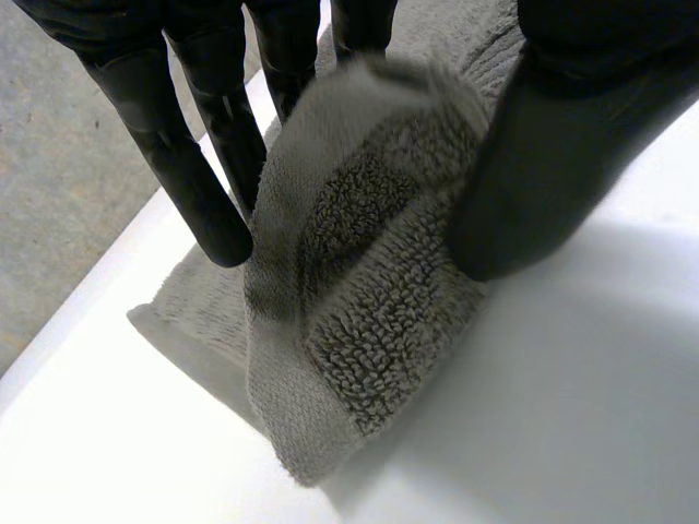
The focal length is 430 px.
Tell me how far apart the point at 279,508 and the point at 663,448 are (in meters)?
0.12

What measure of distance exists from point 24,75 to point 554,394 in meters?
0.60

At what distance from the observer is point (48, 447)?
0.29 m

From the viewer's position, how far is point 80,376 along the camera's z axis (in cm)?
32.2

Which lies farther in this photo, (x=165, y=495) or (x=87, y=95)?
(x=87, y=95)

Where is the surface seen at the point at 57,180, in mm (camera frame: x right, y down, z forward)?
(-351, -102, 509)

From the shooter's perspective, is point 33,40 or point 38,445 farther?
point 33,40

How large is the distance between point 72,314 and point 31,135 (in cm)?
21.1

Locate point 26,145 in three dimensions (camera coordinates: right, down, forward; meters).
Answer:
(-0.370, -0.137, 0.486)

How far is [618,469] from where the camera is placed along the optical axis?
0.346 ft

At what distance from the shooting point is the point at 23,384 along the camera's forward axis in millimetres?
445

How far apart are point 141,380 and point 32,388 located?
0.20m

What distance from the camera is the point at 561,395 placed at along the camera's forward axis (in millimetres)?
122

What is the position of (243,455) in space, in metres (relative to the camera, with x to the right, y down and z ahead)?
(-0.044, 0.077, 0.173)

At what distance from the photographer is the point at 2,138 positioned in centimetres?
47.3

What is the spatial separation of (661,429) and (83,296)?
0.55 m

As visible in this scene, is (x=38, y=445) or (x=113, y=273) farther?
(x=113, y=273)

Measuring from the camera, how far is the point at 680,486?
99mm

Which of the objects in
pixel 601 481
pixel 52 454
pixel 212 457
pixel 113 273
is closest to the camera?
pixel 601 481

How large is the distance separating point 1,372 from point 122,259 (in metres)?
0.22

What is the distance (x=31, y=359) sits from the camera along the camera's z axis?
0.48m

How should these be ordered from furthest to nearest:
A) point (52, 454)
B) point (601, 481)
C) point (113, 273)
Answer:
point (113, 273) → point (52, 454) → point (601, 481)

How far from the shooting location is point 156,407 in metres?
0.23
